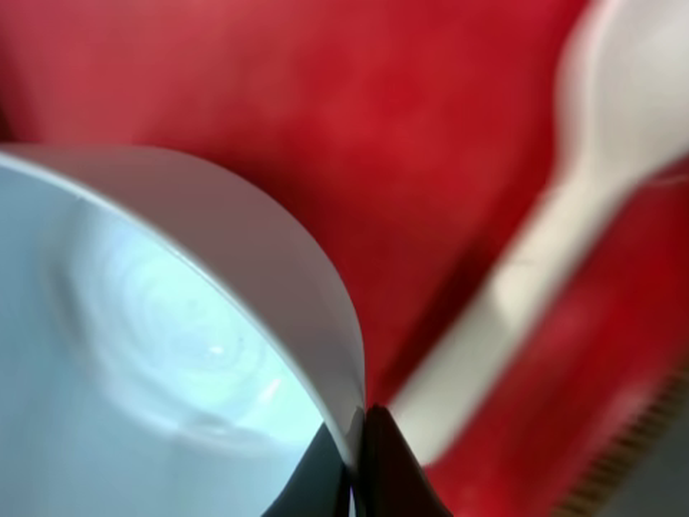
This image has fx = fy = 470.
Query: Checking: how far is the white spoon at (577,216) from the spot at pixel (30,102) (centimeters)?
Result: About 14.8 centimeters
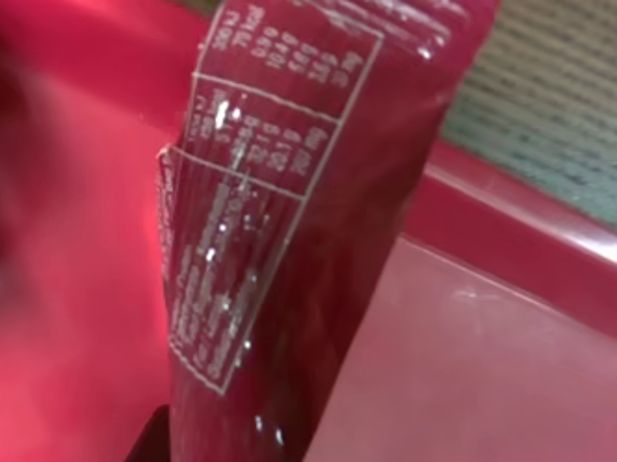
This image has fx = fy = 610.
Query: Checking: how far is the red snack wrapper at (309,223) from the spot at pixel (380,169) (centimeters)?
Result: About 1.1 centimeters
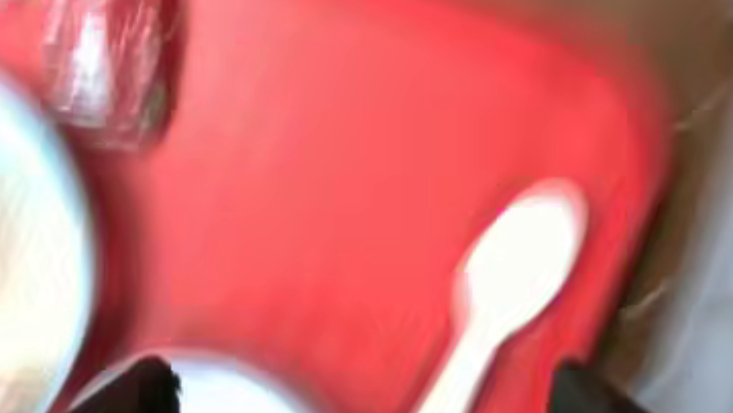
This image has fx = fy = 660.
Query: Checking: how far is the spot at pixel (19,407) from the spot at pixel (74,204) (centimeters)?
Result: About 9.6 centimeters
